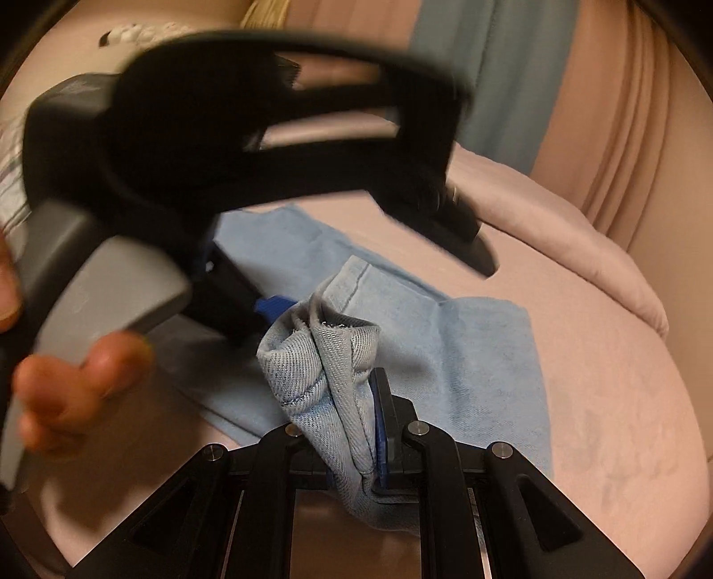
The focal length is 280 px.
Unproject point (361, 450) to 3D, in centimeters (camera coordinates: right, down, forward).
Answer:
(0.2, 4.9, 8.0)

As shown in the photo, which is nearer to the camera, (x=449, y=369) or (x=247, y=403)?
(x=247, y=403)

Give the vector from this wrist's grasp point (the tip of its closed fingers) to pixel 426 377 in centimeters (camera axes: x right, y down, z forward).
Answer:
(4.0, 0.8, 2.2)

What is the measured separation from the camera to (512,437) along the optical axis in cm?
13.0

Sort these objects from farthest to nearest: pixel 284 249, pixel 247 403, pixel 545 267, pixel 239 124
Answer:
pixel 545 267
pixel 284 249
pixel 247 403
pixel 239 124

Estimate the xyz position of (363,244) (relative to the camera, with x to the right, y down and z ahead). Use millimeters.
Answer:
(8, -64, 310)

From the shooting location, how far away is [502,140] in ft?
3.142

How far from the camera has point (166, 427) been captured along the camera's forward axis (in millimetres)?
105

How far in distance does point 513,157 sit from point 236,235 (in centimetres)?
126.8

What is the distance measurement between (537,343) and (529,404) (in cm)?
12.0

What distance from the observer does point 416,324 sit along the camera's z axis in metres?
0.177

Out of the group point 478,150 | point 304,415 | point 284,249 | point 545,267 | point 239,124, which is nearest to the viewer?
point 239,124

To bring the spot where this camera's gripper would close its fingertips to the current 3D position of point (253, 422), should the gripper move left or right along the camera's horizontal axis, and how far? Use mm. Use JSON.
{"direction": "left", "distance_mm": 50}

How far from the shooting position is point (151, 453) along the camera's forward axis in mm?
90

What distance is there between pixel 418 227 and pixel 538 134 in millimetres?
1377

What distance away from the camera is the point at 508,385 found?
155 mm

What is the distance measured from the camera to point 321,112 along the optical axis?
41mm

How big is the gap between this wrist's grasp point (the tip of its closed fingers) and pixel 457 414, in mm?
62

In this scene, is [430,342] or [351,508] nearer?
[351,508]

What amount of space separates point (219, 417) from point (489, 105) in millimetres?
1376

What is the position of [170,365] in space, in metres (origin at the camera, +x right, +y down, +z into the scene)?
(-0.108, 0.038, 0.131)

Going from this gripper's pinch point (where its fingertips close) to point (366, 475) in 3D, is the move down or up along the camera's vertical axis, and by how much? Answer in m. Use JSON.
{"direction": "down", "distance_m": 0.024}

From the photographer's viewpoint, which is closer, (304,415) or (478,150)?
(304,415)

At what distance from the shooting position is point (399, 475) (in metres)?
0.065

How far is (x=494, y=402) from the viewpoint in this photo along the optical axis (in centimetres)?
14.5

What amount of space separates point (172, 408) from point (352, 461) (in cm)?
10.3

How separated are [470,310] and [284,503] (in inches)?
6.91
